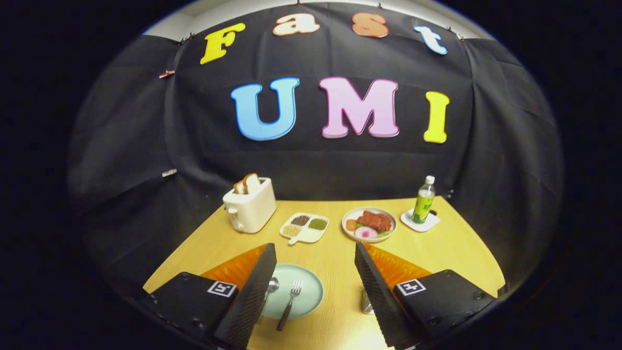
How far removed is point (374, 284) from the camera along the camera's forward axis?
0.08 meters

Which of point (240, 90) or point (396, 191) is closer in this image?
point (240, 90)

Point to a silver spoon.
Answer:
(272, 286)

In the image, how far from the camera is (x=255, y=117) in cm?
70.2

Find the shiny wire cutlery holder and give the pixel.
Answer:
(367, 303)

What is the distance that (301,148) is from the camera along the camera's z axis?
74.0 cm

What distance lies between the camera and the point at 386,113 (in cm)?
63.7

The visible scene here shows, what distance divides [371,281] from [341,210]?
65.7cm

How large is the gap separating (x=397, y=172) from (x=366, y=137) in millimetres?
242

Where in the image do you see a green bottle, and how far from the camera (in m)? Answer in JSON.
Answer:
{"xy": [424, 200], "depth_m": 0.485}

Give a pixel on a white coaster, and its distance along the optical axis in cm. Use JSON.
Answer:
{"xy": [426, 226], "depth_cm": 50.5}

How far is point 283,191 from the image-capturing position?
2.740ft

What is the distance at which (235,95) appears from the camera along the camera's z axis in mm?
668

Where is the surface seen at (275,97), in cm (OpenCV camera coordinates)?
(-15.8, -38.5, 66.1)

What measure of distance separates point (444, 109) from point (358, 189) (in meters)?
0.64

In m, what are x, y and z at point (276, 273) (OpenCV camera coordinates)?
(-0.097, 0.306, 0.387)

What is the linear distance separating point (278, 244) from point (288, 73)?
0.77m

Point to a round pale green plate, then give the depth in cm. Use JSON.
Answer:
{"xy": [306, 297], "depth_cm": 30.7}

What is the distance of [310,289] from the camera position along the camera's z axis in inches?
13.12

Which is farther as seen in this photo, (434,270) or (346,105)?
(346,105)

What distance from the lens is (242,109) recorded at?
2.272 feet

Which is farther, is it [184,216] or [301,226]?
[184,216]
